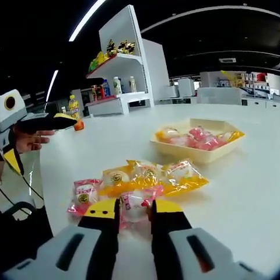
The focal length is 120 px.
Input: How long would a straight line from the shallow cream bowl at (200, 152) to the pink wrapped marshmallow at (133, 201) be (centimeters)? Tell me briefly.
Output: Roughly 11.6 centimetres.
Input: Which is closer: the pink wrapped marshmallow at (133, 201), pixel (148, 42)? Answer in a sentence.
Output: The pink wrapped marshmallow at (133, 201) is closer.
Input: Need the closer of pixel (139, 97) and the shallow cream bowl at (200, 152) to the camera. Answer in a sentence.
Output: Pretty sure it's the shallow cream bowl at (200, 152).
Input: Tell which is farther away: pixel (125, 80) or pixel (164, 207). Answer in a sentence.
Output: Pixel (125, 80) is further.
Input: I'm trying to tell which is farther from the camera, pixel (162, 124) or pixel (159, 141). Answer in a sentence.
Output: I'd go with pixel (162, 124).
